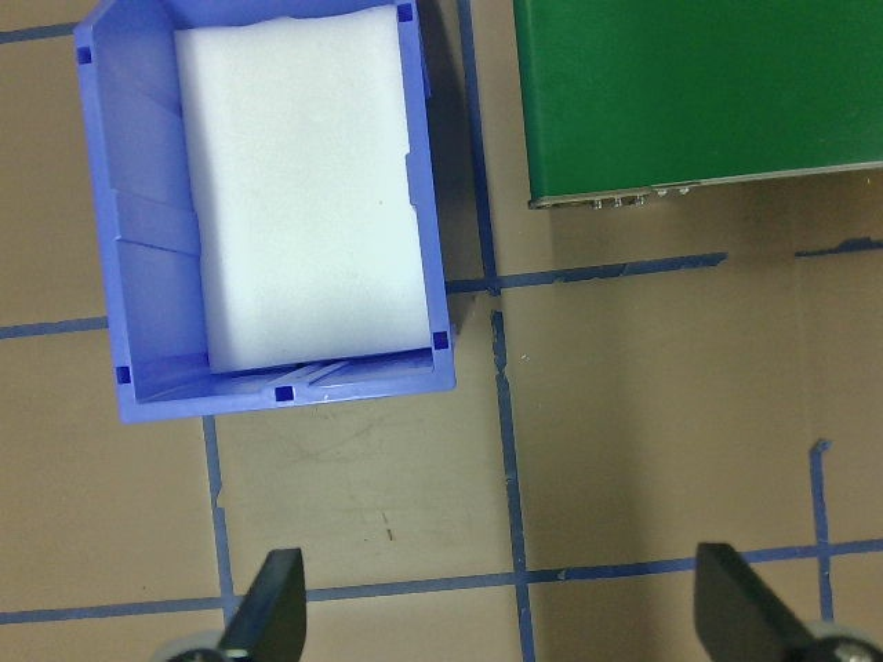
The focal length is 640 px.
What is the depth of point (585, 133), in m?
0.426
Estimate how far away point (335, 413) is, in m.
0.518
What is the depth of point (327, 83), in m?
0.480
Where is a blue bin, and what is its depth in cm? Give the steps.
Position in the image: (148, 228)
Endpoints: (97, 213), (431, 180)
Size in the image = sqrt((431 - 97)^2 + (213 - 180)^2) = 336 px
Physical size: about 20.2 cm
Depth = focal length * physical size / size in the image = 640 * 20.2 / 336 = 38.5 cm
